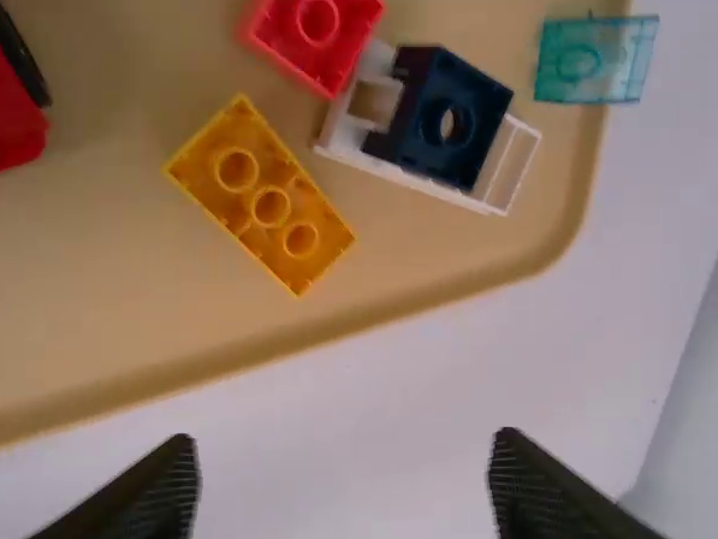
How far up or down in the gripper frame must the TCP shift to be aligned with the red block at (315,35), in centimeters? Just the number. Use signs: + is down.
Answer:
-7.9
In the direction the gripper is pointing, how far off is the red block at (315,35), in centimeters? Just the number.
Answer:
8.9
